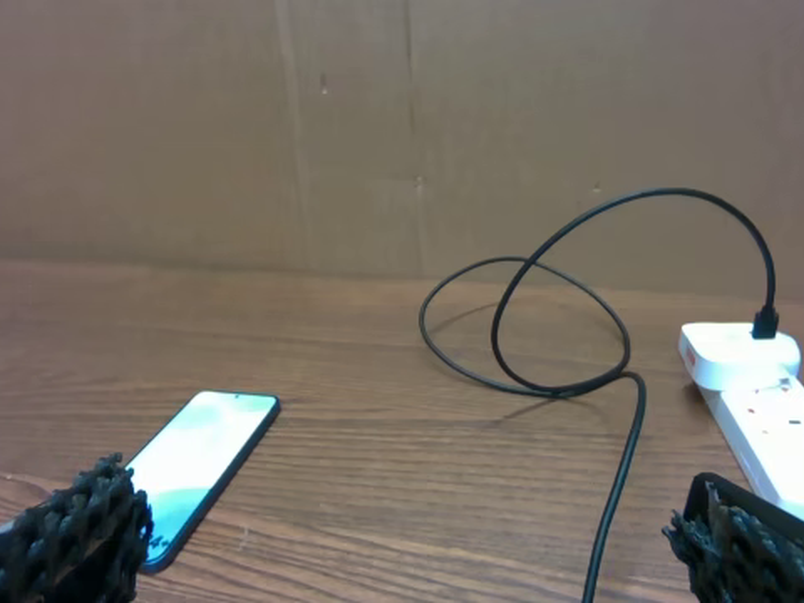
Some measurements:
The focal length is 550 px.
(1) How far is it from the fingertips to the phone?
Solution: 325 mm
